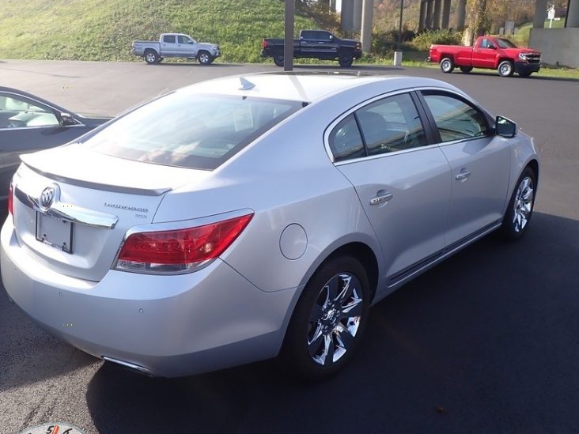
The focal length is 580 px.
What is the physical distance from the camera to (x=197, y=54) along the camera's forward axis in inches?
1330

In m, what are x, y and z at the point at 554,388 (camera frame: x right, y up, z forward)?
(1.50, -0.97, 3.31)

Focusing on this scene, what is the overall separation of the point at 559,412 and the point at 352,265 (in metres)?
1.34

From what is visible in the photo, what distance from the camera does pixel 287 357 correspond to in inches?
123

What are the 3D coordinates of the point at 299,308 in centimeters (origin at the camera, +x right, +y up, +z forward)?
(5, -48, 306)

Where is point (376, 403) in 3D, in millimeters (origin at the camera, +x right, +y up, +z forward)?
(476, -1017, 3180)

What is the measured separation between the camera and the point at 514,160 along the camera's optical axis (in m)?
5.20

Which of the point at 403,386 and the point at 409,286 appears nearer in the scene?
the point at 403,386

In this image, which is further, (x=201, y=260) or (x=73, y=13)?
(x=73, y=13)

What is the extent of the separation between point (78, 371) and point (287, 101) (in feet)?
6.72

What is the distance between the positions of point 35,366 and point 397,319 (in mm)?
2384

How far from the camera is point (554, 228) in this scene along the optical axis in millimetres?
6078

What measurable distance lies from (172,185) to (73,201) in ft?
1.73

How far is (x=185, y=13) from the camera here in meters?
45.7

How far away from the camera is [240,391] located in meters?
3.29

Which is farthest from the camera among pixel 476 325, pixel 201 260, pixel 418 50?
pixel 418 50

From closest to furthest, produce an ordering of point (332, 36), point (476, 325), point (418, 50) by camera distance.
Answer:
point (476, 325)
point (332, 36)
point (418, 50)

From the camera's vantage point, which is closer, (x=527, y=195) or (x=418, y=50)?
(x=527, y=195)

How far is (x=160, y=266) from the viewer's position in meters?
2.61

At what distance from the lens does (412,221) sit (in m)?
3.85

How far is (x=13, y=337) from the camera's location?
382cm

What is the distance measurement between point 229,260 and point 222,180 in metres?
0.41

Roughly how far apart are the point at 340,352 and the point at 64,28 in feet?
156
